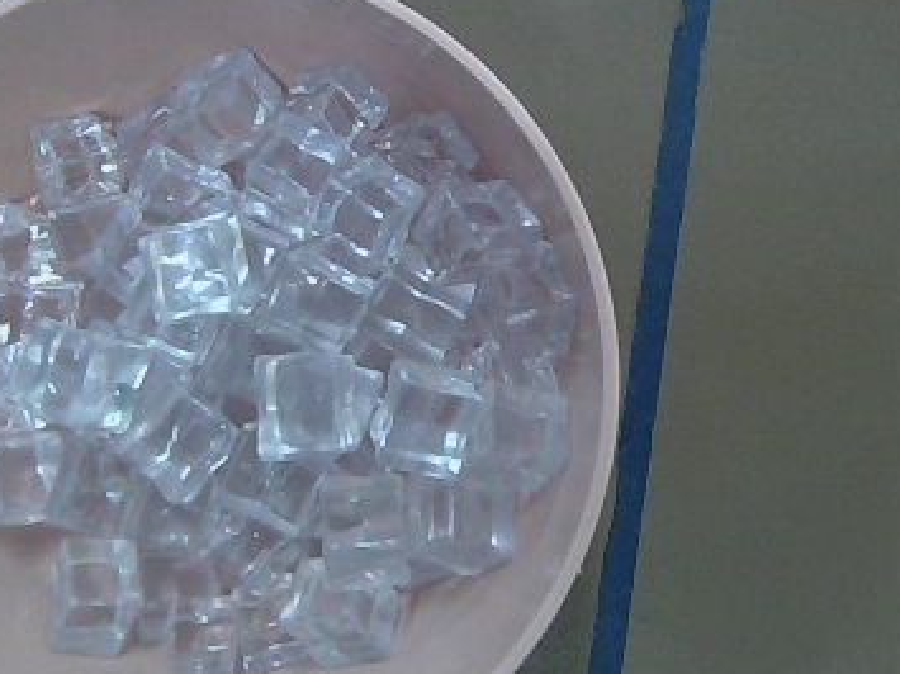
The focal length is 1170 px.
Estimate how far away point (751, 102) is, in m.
0.358
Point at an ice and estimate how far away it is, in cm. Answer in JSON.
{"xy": [92, 576], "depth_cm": 31.9}
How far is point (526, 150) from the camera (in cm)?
27.6
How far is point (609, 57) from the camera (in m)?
0.362
